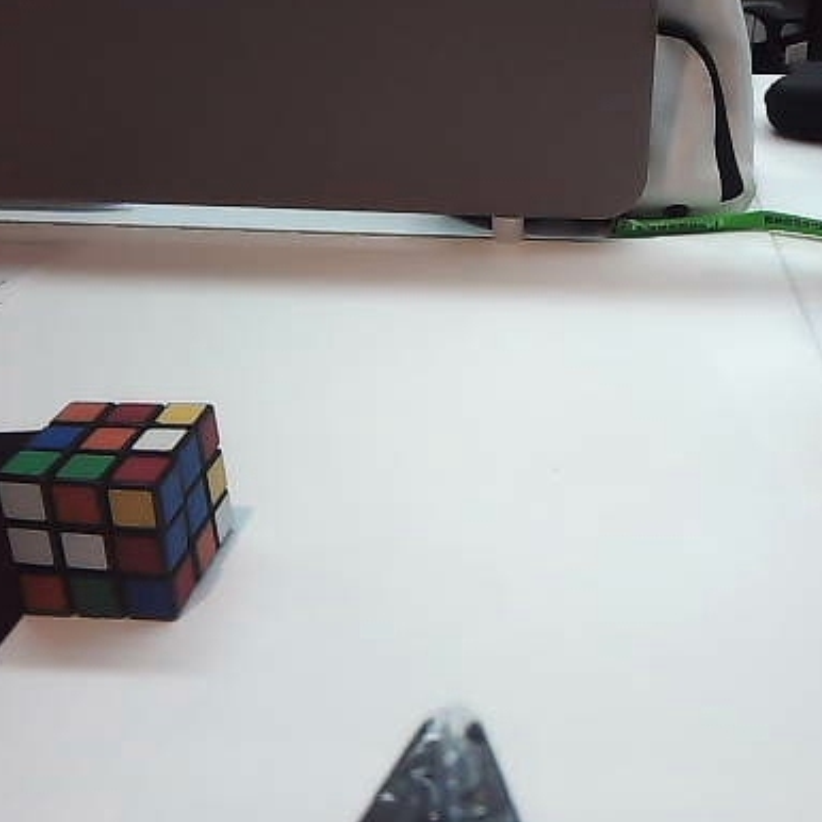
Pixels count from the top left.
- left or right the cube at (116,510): left
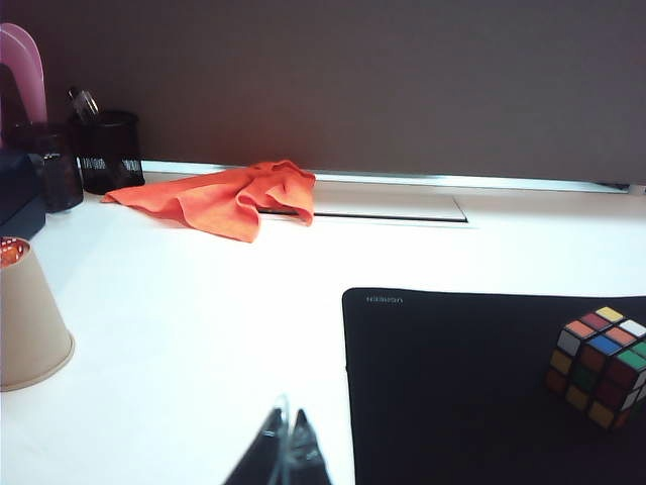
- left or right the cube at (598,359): right
